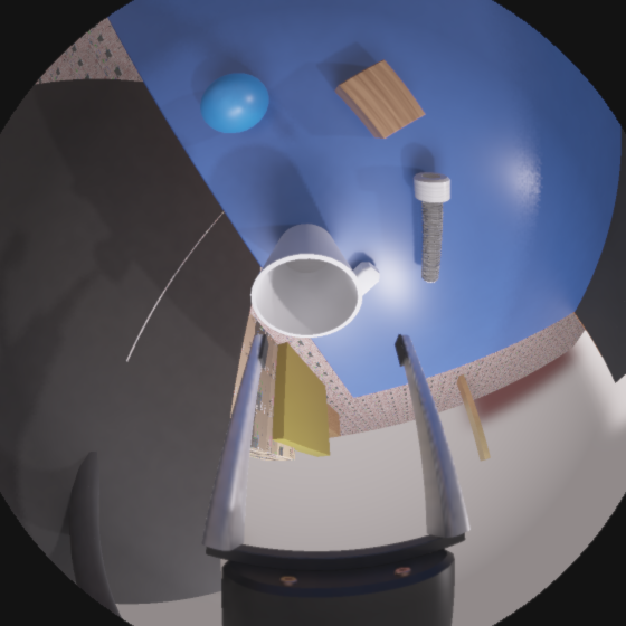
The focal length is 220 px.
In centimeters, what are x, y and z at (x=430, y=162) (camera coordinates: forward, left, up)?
(14.4, -10.2, 12.9)

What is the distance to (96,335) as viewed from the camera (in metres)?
0.27

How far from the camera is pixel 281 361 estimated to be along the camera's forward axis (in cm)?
159.8

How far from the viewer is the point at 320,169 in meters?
0.15

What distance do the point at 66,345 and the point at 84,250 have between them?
0.628ft

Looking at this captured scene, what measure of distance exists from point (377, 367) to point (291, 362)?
1.34 meters

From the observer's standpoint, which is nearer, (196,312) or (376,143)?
(376,143)

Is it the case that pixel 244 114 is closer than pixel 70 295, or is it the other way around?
pixel 244 114

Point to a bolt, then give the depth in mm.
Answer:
[432, 219], 161 mm

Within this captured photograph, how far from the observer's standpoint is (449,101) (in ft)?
0.33

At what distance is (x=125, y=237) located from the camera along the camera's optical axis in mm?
375

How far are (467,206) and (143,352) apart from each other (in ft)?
1.91

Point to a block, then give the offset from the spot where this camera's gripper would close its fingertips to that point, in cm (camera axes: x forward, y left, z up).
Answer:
(380, 100), offset (-2.8, -3.3, 15.4)

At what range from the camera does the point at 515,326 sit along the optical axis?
1.036ft

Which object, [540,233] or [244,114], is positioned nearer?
[244,114]

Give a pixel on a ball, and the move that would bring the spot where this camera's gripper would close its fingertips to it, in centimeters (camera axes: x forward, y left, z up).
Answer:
[234, 103], offset (-3.9, 5.6, 13.5)

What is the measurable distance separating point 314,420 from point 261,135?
6.162 feet

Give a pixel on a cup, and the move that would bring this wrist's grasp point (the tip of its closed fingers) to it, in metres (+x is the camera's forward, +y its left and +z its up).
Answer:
(306, 285), offset (0.092, 0.017, 0.041)

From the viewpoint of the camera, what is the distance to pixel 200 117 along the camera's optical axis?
4.42 inches

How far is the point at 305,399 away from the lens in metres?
1.68

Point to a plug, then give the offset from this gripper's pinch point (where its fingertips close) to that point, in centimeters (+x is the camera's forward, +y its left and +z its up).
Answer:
(367, 275), offset (9.1, -4.2, 5.1)

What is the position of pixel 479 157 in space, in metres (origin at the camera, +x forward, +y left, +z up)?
(0.131, -0.154, 0.144)
